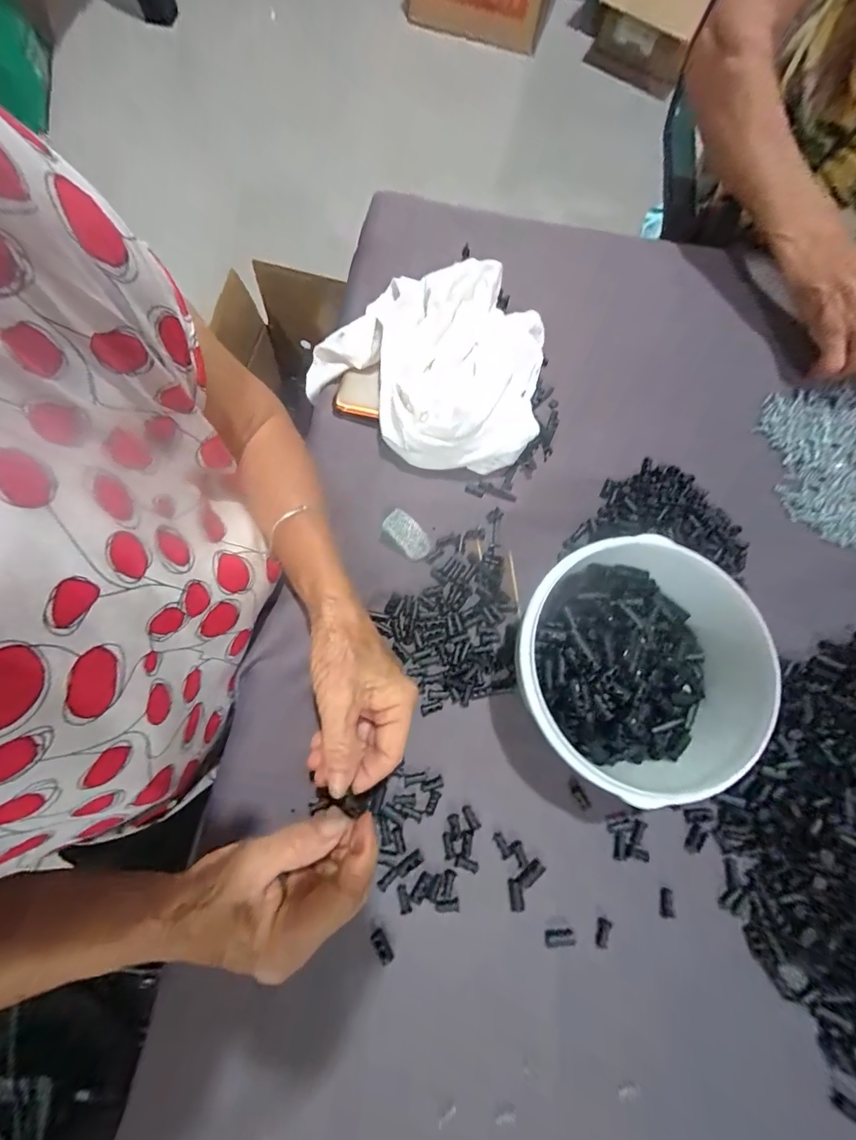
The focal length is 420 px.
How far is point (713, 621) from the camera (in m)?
0.26
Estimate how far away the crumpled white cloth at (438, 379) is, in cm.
36.2
